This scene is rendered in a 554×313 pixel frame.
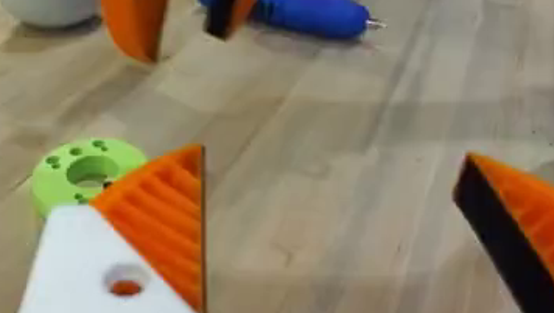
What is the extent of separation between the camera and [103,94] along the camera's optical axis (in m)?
0.527

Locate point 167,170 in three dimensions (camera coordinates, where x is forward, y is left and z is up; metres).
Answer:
(0.169, 0.033, -0.004)

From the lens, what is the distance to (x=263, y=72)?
0.585 m

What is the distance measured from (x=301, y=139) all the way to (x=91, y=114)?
19.0cm

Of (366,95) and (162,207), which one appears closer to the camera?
(162,207)

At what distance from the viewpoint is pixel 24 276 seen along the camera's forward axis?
1.140 ft

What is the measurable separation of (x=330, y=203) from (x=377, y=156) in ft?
0.250

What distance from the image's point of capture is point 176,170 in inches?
6.68

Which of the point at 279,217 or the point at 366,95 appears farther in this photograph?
the point at 366,95

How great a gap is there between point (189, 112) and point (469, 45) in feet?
1.121

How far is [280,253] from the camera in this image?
389 mm

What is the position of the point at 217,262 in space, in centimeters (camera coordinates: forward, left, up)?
(37.6, 4.0, -7.0)

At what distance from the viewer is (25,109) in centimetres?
49.5

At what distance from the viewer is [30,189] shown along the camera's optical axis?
0.413 metres

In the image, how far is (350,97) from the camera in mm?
560

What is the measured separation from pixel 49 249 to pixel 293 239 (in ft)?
0.920

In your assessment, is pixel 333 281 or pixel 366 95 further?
pixel 366 95

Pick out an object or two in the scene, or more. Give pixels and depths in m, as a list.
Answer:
- screwdriver (285, 10): 0.645 m
- holder (86, 170): 0.419 m
